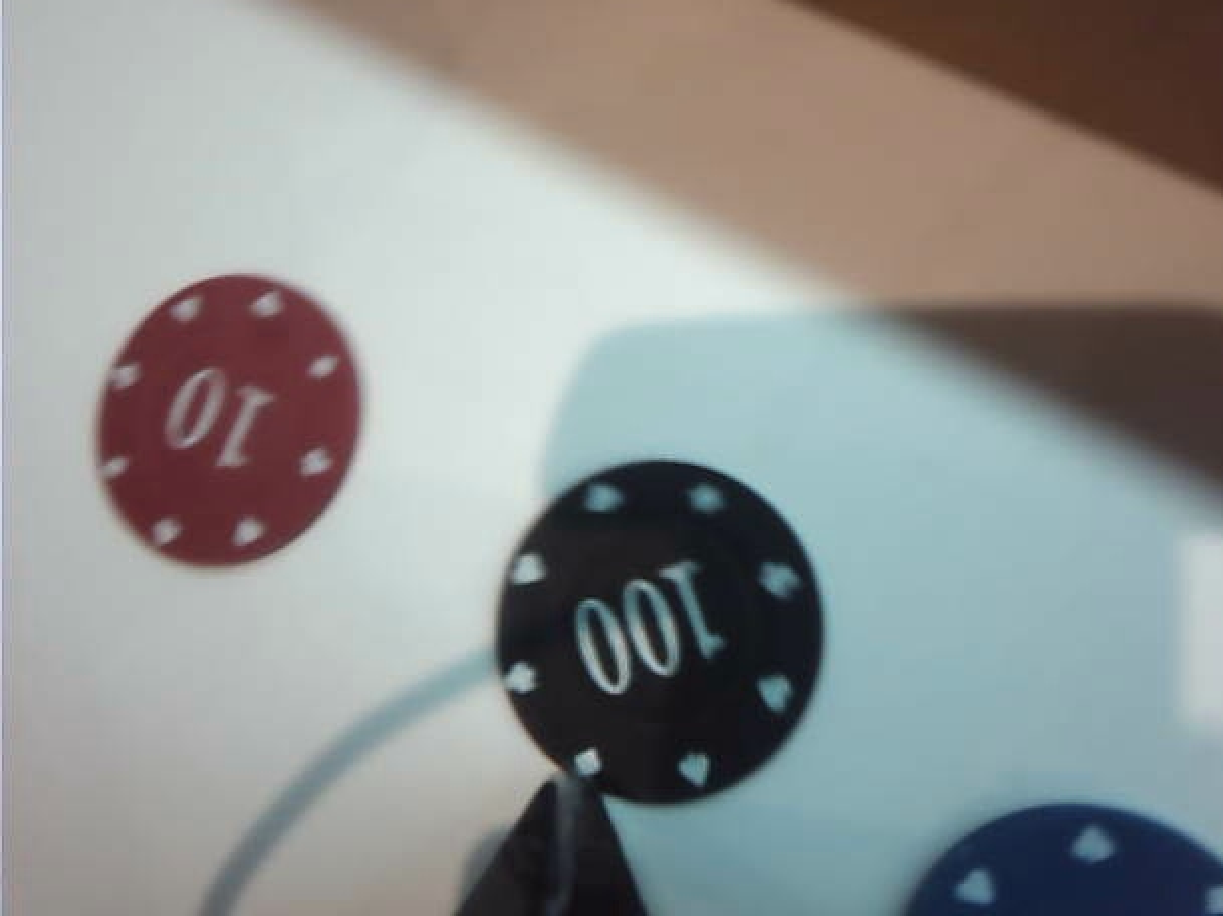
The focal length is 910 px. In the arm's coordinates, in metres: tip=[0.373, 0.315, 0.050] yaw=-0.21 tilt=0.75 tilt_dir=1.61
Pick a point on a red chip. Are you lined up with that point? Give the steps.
Red chip: at (229, 412)
Spot straight below the gripper: (597, 768)
Error right in the picture ≈ -0.051 m
Error up in the picture ≈ 0.042 m
Picture right, in the arm's axes = (cos(yaw), sin(yaw)) = (cos(-0.21), sin(-0.21)) = (0.978, -0.208)
Picture up, in the arm's axes = (-sin(yaw), cos(yaw)) = (0.208, 0.978)
Move = error right × picture right + error up × picture up = -0.051 × (0.978, -0.208) + 0.042 × (0.208, 0.978) = (-0.041, 0.052) m
New position = tip + move = (0.373, 0.315) + (-0.041, 0.052) = (0.332, 0.367) m
Distance to move = √((-0.041)² + 0.052²) = 0.066 m
Lined up (within 0.02 m)? 0.066 ≥ 0.02, so no
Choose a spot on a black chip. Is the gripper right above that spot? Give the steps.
Black chip: at (663, 605)
Spot straight below the gripper: (597, 768)
Error right in the picture ≈ 0.007 m
Error up in the picture ≈ 0.019 m
Picture right, in the arm's axes = (cos(yaw), sin(yaw)) = (cos(-0.21), sin(-0.21)) = (0.978, -0.208)
Picture up, in the arm's axes = (-sin(yaw), cos(yaw)) = (0.208, 0.978)
Move = error right × picture right + error up × picture up = 0.007 × (0.978, -0.208) + 0.019 × (0.208, 0.978) = (0.011, 0.017) m
New position = tip + move = (0.373, 0.315) + (0.011, 0.017) = (0.384, 0.332) m
Distance to move = √(0.011² + 0.017²) = 0.02025 m
Lined up (within 0.02 m)? 0.02025 ≥ 0.02, so no
